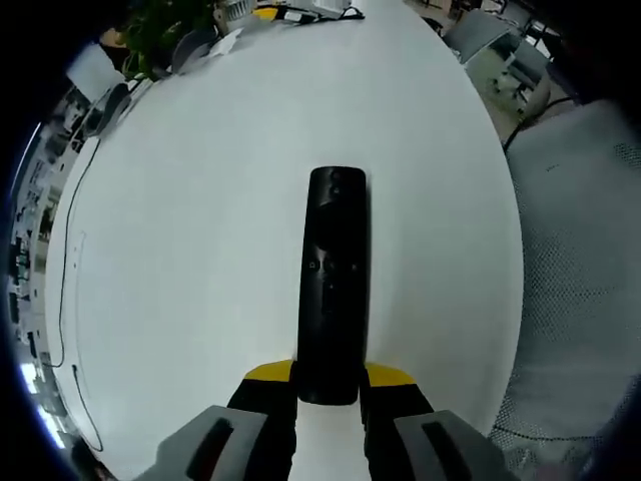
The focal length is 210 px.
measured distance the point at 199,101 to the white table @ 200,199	168 mm.
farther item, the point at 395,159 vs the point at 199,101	The point at 199,101.
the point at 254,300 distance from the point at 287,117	157 mm.
